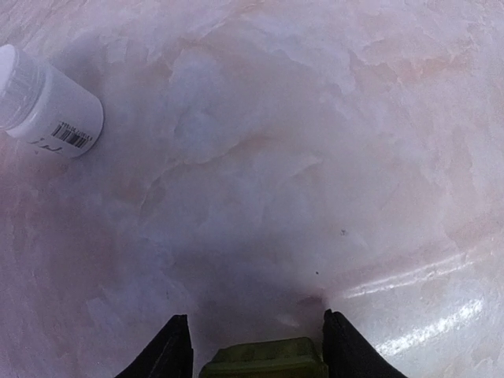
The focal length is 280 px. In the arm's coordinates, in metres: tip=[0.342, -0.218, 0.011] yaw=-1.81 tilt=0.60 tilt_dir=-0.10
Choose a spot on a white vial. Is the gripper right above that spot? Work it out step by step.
White vial: at (48, 112)
Going straight down, the gripper lands at: (257, 322)
Gap right in the picture ≈ -0.073 m
Gap up in the picture ≈ 0.078 m
Picture right, in the arm's axes = (cos(yaw), sin(yaw)) = (cos(-1.81), sin(-1.81)) = (-0.237, -0.972)
Picture up, in the arm's axes = (-sin(yaw), cos(yaw)) = (0.972, -0.237)
Move = gap right * picture right + gap up * picture up = -0.073 * (-0.237, -0.972) + 0.078 * (0.972, -0.237) = (0.093, 0.052) m
Goal = tip + move = (0.342, -0.218) + (0.093, 0.052) = (0.435, -0.166) m
Distance to move = sqrt(0.093^2 + 0.052^2) = 0.107 m
Lined up (within 0.02 m)? 0.107 >= 0.02, so no
